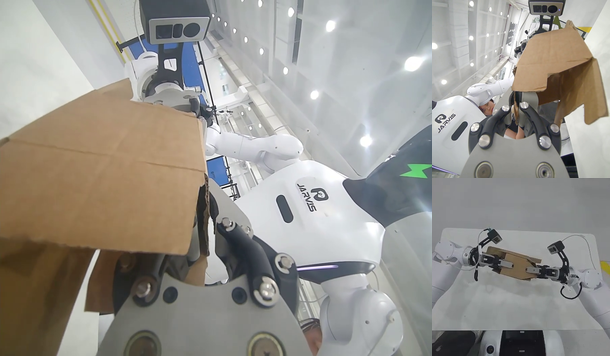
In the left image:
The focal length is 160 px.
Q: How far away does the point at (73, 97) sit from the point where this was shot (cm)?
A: Its depth is about 40.1 cm.
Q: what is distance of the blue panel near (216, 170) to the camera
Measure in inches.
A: Roughly 182.6 in from the viewpoint.
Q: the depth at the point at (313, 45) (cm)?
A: I'd say 403.5 cm.
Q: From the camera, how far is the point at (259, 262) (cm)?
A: 6.9 cm.
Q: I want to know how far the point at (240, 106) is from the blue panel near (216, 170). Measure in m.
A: Around 3.540 m.
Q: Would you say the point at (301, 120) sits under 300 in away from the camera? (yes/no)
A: yes
